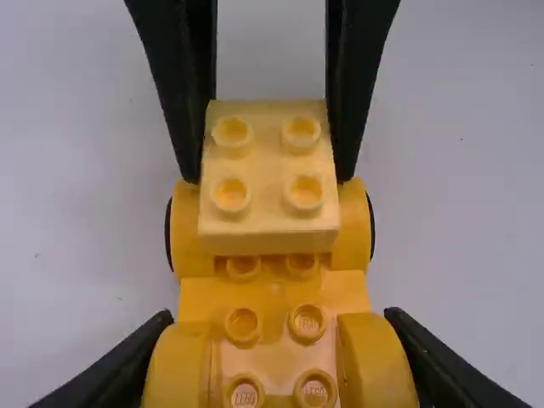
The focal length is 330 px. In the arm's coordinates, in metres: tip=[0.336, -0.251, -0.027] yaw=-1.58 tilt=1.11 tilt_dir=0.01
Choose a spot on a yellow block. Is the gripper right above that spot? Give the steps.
Yellow block: at (269, 193)
Going straight down, the gripper lands at: (280, 327)
Gap right in the picture: about -0.002 m
Gap up in the picture: about 0.020 m
Picture right, in the arm's axes = (cos(yaw), sin(yaw)) = (cos(-1.58), sin(-1.58)) = (-0.009, -1.000)
Picture up, in the arm's axes = (-sin(yaw), cos(yaw)) = (1.000, -0.009)
Move = gap right * picture right + gap up * picture up = -0.002 * (-0.009, -1.000) + 0.020 * (1.000, -0.009) = (0.020, 0.002) m
Target = tip + move = (0.336, -0.251) + (0.020, 0.002) = (0.356, -0.249) m
Distance to move = sqrt(0.020^2 + 0.002^2) = 0.02010 m
Lined up (within 0.02 m)? 0.02010 >= 0.02, so no
